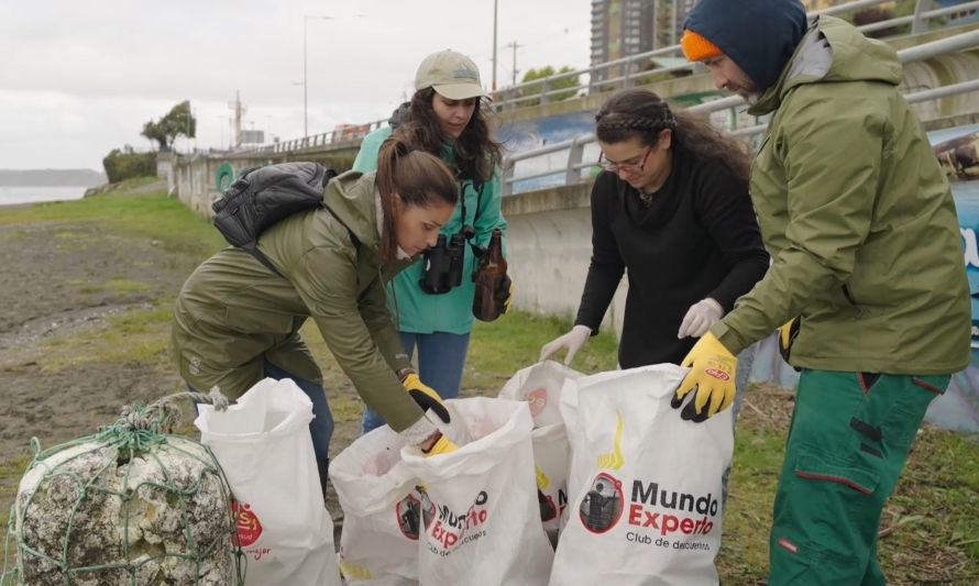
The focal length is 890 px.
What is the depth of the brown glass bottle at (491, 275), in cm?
342.6
